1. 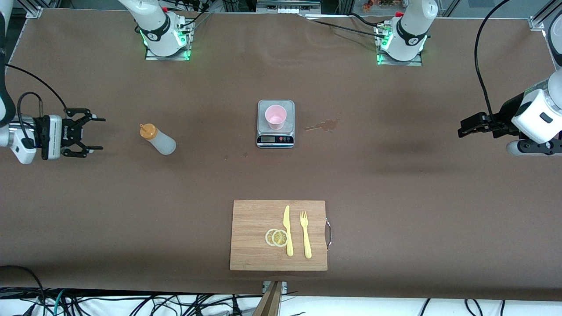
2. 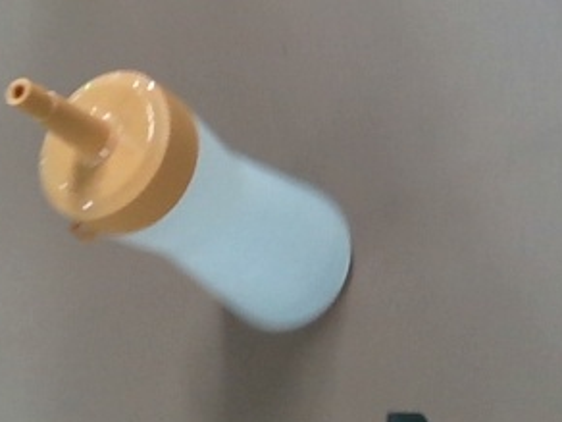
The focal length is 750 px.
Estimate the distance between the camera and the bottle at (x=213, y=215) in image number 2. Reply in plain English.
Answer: 26.1 centimetres from the camera.
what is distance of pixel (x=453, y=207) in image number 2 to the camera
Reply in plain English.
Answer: About 35.0 centimetres from the camera.
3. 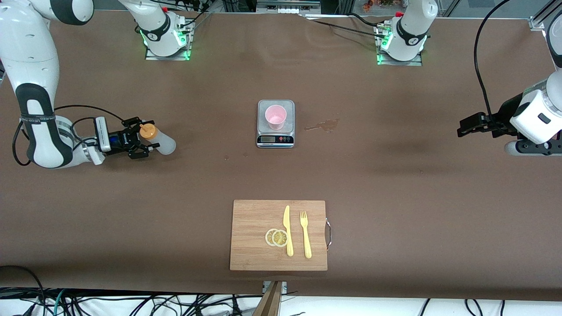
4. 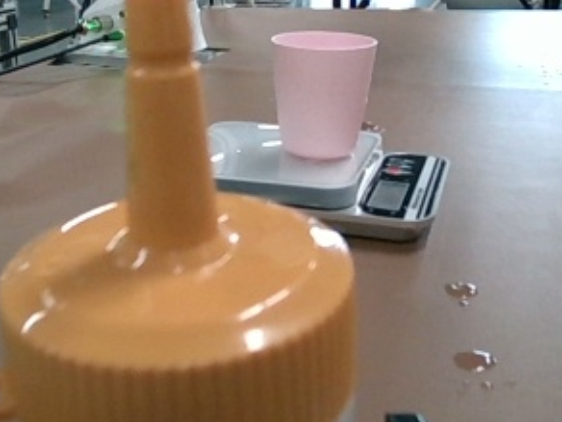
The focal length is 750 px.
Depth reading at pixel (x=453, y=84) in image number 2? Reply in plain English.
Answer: It's 37.1 centimetres away.
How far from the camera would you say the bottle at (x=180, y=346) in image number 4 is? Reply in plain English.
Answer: The bottle at (x=180, y=346) in image number 4 sits about 8.6 centimetres away.
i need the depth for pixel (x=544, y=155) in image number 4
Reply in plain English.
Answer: Around 67.8 centimetres.
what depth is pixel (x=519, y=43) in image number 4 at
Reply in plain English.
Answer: Estimated at 123.2 centimetres.
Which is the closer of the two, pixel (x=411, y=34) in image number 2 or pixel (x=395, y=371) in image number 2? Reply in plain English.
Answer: Pixel (x=395, y=371) in image number 2, it seems.
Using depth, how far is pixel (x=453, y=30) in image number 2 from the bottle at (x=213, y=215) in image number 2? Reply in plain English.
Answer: Just about 18.9 centimetres.
